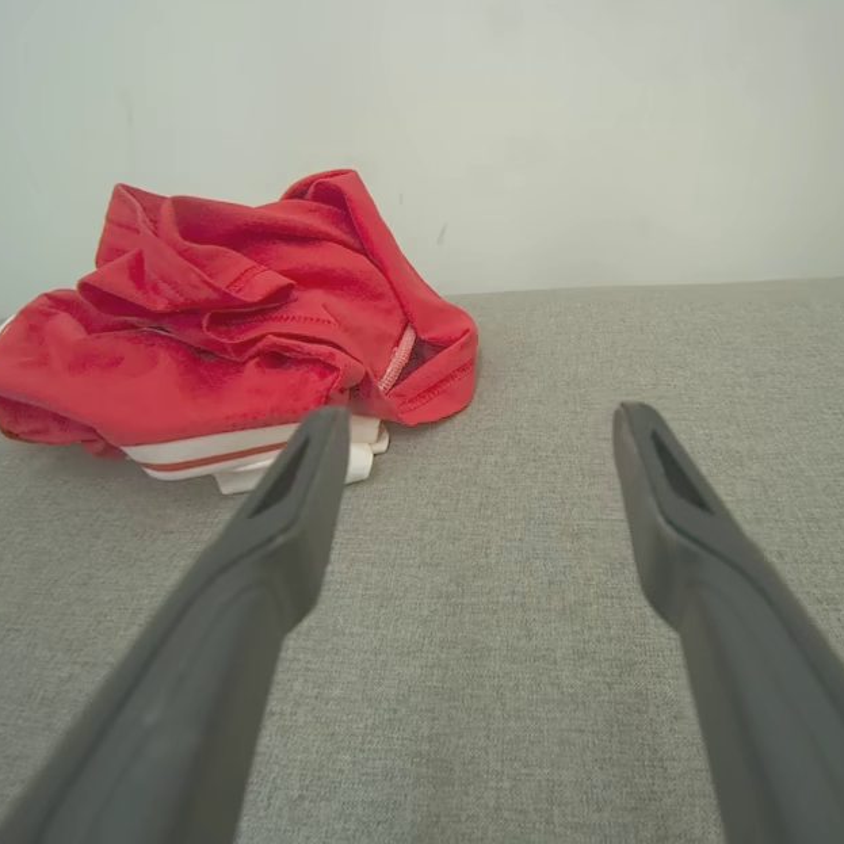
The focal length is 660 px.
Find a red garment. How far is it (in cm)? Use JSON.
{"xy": [248, 310], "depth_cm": 26.6}
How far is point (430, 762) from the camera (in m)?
0.18
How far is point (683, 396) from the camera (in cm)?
30.9
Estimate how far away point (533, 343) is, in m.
0.37
